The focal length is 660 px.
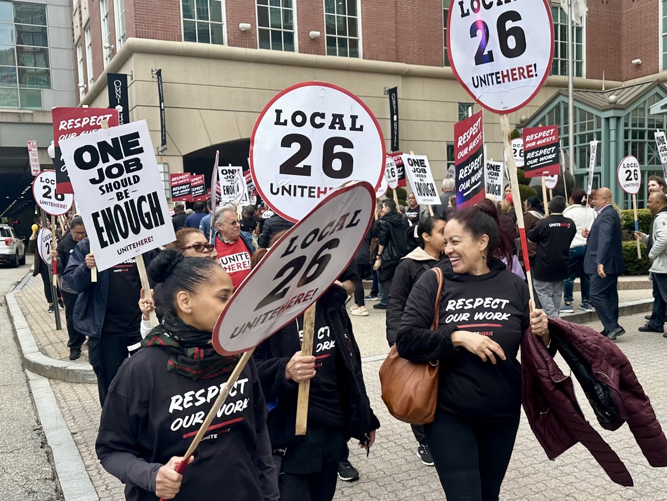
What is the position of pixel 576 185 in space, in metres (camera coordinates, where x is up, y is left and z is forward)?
(2.40, -9.00, 24.28)

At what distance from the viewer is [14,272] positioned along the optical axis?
2631 cm

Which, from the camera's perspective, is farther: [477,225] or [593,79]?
[593,79]

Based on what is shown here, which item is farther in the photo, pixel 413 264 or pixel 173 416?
pixel 413 264

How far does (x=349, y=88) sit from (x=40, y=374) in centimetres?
1875

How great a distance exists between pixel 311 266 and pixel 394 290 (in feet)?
7.08

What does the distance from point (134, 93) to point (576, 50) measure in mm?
19903

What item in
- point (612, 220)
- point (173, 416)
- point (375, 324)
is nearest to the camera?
point (173, 416)

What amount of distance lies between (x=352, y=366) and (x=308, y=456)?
1.60 ft

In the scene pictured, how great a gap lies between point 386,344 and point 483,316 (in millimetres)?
6109

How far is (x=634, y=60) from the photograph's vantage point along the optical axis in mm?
30250

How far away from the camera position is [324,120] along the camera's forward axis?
3.55 m

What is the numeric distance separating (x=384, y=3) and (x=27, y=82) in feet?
60.5

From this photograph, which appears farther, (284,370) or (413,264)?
(413,264)

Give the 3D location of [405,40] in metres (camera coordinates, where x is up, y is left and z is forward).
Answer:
(8.52, -2.93, 26.72)

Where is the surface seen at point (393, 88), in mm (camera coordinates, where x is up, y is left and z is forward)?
(6327, -2341, 25703)

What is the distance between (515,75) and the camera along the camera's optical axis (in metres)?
3.58

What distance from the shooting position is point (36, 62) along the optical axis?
3331 centimetres

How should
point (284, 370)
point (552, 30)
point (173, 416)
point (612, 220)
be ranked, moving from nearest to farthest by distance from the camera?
1. point (173, 416)
2. point (284, 370)
3. point (552, 30)
4. point (612, 220)

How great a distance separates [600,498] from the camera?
4.30 m

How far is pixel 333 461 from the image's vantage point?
128 inches

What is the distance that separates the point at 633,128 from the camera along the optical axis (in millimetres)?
22969

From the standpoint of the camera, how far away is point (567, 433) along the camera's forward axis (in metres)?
3.18
